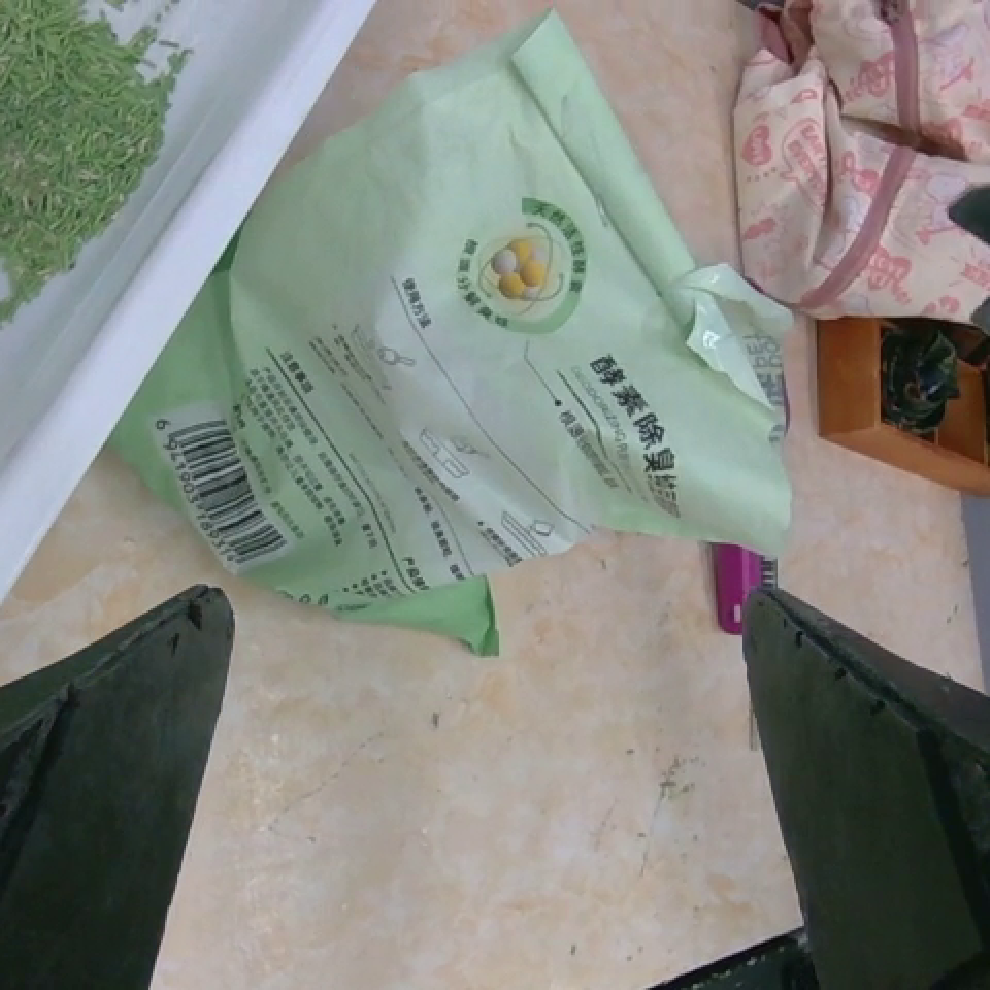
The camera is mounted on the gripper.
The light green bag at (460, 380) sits 17.0 cm from the gripper's fingertips.
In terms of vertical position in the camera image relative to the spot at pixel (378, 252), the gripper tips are further down.
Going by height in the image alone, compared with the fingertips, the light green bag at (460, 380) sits higher.
